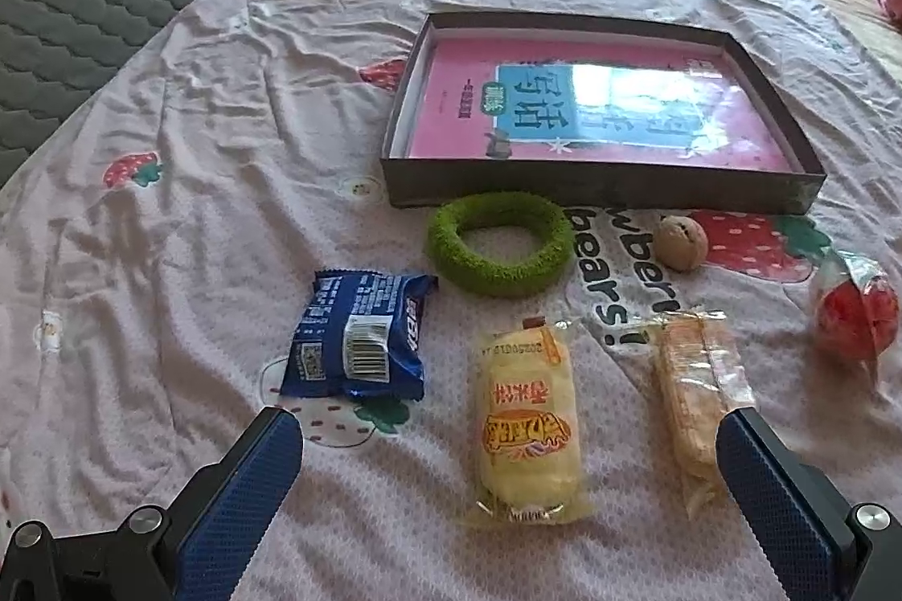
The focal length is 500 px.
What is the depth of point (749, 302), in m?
0.257
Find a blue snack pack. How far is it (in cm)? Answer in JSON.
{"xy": [358, 335], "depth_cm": 21.8}
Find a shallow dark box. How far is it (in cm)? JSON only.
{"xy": [601, 193], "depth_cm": 30.6}
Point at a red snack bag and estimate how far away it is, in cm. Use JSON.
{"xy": [854, 315], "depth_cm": 19.7}
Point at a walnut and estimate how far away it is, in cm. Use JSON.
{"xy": [679, 243], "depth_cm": 26.7}
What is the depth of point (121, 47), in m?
0.493
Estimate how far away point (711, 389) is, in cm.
19.7
